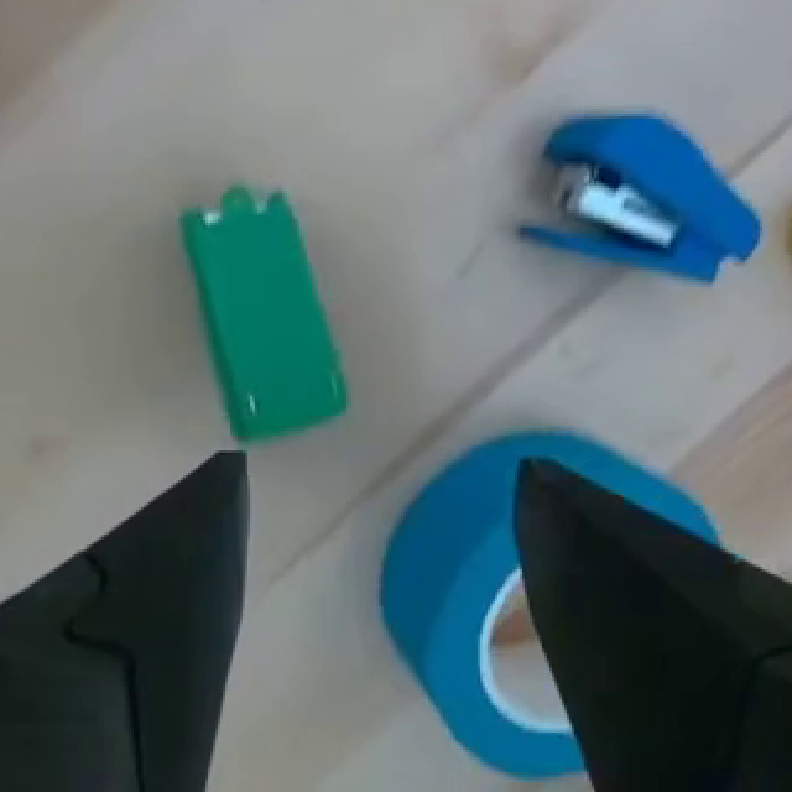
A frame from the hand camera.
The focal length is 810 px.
Query: to point at the blue tape roll seen at [451, 565] how must the gripper move in left right and up down
Say it as you would aloud.
Result: Right one centimetre / down three centimetres.
Query: Do I correct left or right to get aligned with the small green plastic stapler block seen at [275, 360]?
Result: Left.
Query: How far does the small blue stapler seen at [667, 219] sit to either side of the jaws? Say it as you would aloud.
Result: Right five centimetres.
Query: Along the gripper's pointing direction, would the small green plastic stapler block seen at [275, 360] lie beyond a 4.5 centimetres advance?
Result: Nope.
Query: Still short of the small blue stapler seen at [667, 219] after the jaws advance 10 centimetres straight ahead?
Result: Nope.
Query: In this camera frame, is the small green plastic stapler block seen at [275, 360] above or below where the gripper is pointing, i.e. should it move up or down?
Result: Up.
